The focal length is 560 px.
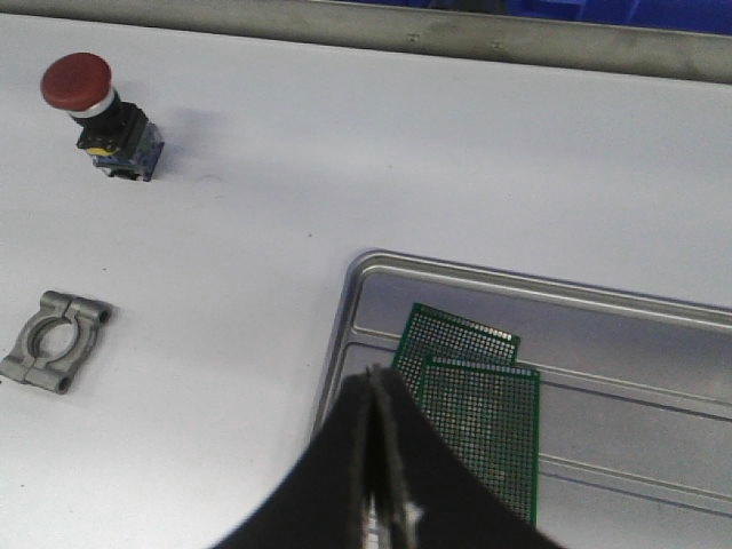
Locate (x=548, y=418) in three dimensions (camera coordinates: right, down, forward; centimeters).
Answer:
(9.3, 7.9, 28.5)

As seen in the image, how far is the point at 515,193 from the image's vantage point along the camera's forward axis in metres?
0.346

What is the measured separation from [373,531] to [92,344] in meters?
0.205

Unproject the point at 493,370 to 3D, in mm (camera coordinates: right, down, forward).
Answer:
(69, 57, 297)

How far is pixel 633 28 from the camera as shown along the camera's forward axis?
351 millimetres

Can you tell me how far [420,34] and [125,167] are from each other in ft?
0.701

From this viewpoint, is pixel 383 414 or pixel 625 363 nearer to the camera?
pixel 383 414

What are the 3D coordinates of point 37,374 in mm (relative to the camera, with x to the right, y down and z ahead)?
(-173, 60, 303)

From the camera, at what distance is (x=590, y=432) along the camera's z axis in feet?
0.919

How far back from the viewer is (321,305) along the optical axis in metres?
0.323

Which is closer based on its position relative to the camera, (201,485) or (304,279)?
(201,485)

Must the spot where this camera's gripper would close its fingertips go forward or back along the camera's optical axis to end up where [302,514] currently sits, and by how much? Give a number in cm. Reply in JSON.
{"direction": "back", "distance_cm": 4.9}

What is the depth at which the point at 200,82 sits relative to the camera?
1.318ft

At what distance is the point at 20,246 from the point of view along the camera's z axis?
35.3 centimetres

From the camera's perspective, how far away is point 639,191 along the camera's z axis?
0.341 metres

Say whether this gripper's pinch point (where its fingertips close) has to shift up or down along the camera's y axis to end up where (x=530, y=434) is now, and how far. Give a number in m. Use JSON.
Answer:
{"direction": "down", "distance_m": 0.054}

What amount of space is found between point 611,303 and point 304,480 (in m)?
0.272

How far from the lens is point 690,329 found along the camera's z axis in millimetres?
299

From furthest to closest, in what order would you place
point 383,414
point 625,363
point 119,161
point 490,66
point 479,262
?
point 490,66 > point 119,161 > point 479,262 > point 625,363 > point 383,414

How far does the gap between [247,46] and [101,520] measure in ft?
1.045

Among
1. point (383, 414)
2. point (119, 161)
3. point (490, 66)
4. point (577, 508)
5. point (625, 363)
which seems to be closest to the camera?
point (383, 414)

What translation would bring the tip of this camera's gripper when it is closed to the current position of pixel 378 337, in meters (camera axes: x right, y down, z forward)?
(0.006, 0.010, 0.193)

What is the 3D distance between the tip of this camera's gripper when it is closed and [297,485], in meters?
0.043

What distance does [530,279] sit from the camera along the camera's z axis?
0.311 metres

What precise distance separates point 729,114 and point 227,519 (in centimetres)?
37.9

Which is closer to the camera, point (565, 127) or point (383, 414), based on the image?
point (383, 414)

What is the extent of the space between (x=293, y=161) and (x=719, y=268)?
0.849 feet
